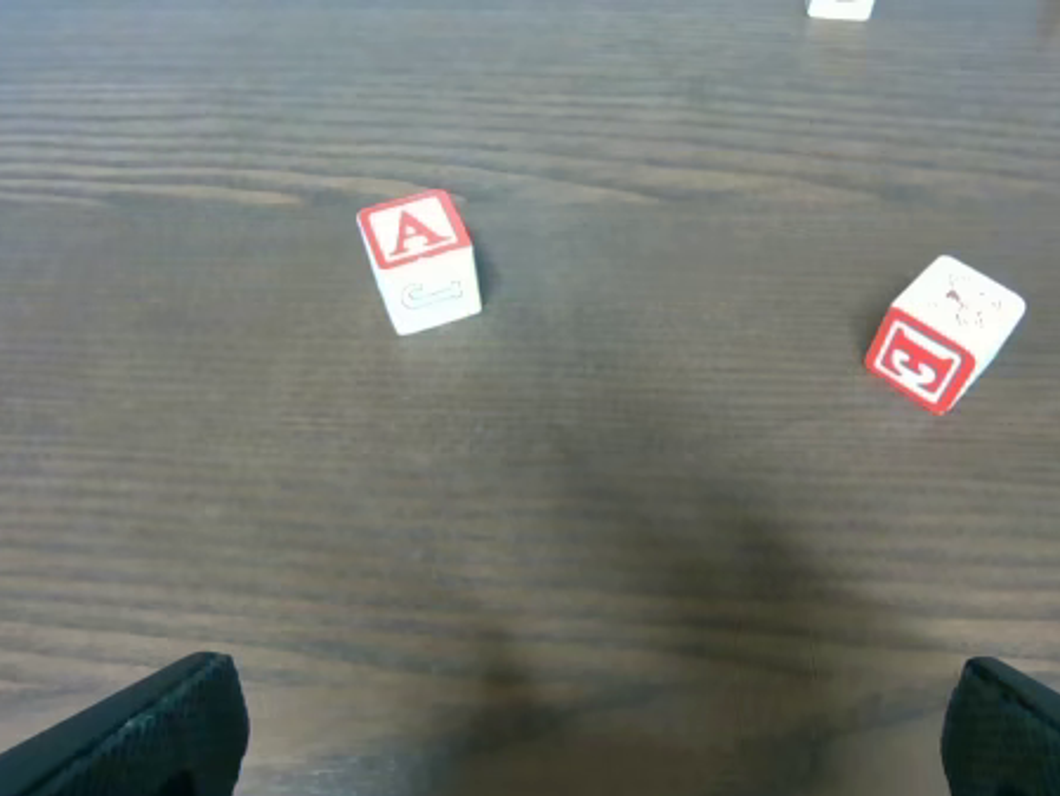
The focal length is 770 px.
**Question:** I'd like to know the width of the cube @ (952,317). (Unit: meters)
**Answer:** Around 0.031 m.

